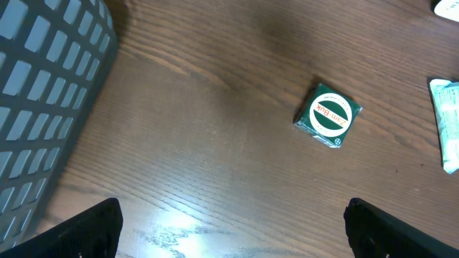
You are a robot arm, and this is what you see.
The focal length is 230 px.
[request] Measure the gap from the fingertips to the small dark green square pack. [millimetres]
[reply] 241
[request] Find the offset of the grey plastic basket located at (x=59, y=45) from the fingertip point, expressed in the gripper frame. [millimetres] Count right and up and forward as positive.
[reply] (-148, 50, 140)
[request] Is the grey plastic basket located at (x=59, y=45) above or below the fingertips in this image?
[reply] above
